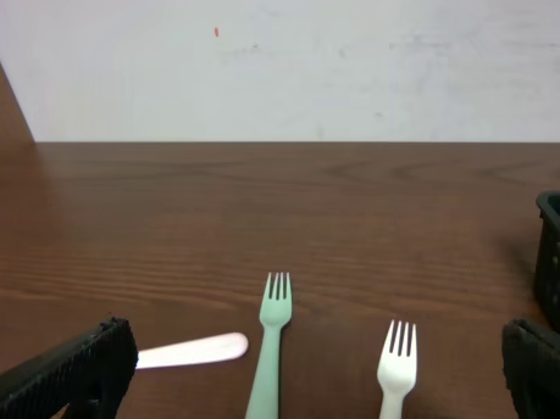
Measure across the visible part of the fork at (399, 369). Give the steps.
Actual size ≈ 2.5 cm
Endpoints: (378, 369), (415, 369)
Size in the image = 415 - 378 = 37 px
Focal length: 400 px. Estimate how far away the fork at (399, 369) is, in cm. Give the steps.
Distance = focal length · actual size / size in the image = 400 · 2.5 / 37 = 27.0 cm
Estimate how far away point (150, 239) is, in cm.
41.7
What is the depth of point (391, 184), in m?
0.50
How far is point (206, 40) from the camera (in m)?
0.55
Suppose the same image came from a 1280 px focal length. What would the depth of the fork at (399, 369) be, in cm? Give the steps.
Distance = focal length · actual size / size in the image = 1280 · 2.5 / 37 = 86.5 cm
